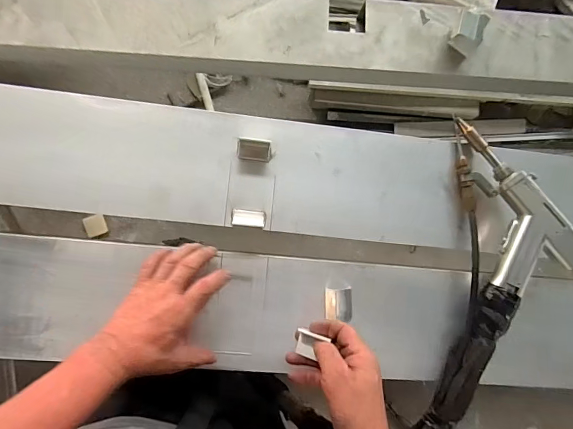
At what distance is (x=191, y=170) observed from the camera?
509 mm

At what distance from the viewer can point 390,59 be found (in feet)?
2.074

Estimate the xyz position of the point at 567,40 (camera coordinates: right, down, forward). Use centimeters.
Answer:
(49.0, -30.3, 66.6)

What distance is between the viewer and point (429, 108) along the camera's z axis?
50.64 inches

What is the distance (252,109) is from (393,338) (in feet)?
3.145

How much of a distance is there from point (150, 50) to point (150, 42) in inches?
0.46

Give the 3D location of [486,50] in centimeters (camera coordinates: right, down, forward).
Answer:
(34.1, -27.9, 65.0)

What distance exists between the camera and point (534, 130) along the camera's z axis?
138.4cm

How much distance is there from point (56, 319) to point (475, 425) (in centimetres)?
136.0

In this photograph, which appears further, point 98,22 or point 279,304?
point 98,22

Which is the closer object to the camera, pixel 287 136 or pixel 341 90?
pixel 287 136

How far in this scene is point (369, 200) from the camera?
0.524 metres

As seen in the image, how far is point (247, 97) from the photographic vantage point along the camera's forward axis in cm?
128.4

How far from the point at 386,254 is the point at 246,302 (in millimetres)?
896

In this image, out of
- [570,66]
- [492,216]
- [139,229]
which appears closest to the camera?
[492,216]

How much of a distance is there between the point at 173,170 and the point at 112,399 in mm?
304

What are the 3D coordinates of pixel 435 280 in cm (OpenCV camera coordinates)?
(22.0, 9.7, 56.3)

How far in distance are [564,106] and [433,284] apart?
1.164 metres

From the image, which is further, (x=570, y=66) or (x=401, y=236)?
(x=570, y=66)

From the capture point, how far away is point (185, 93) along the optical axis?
4.125ft

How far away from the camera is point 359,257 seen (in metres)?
1.304

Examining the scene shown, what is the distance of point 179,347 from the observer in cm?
41.8

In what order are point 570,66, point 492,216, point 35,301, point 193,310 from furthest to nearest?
point 570,66, point 492,216, point 35,301, point 193,310
